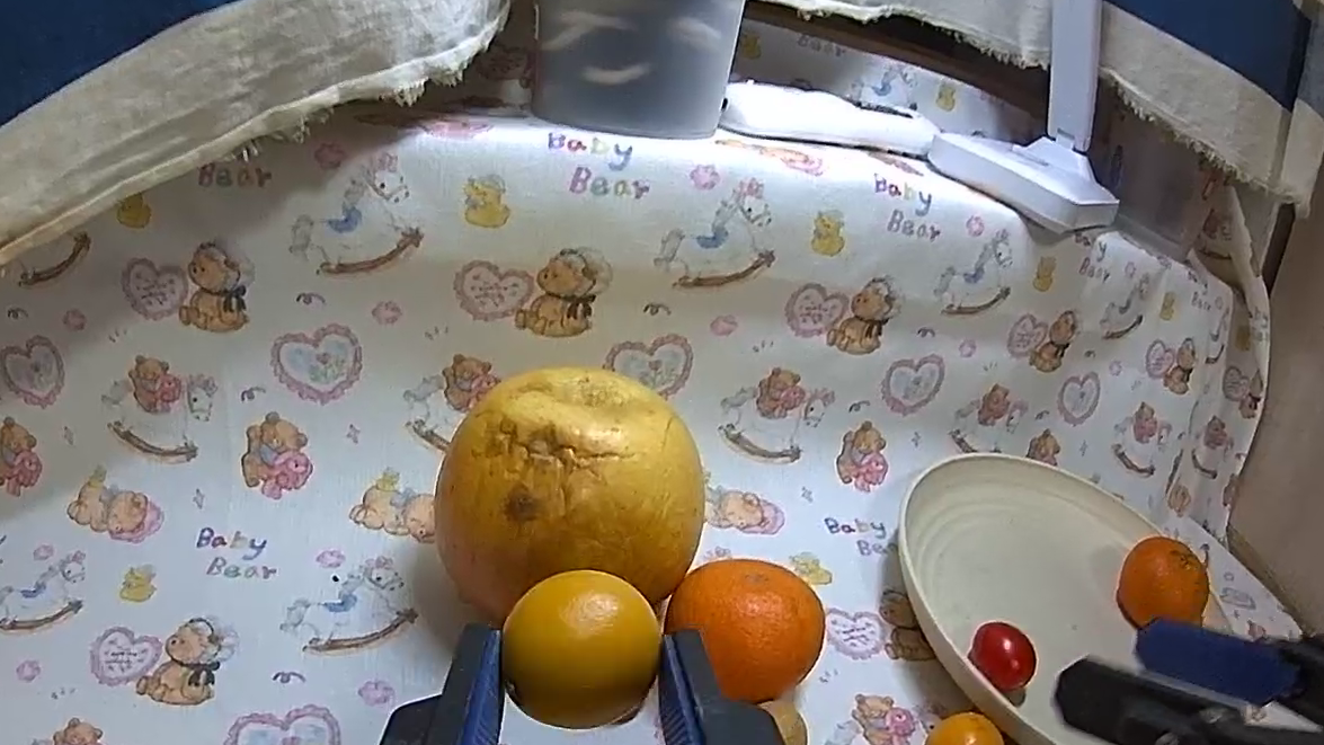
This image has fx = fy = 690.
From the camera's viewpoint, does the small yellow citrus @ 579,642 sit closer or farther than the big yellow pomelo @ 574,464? closer
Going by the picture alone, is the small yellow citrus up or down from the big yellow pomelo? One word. down
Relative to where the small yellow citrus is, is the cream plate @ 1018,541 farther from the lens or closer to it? farther
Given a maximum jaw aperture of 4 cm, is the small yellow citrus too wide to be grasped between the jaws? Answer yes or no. no
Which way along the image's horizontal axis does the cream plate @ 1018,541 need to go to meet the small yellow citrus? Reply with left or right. left
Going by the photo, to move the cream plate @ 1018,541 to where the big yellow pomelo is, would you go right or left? left
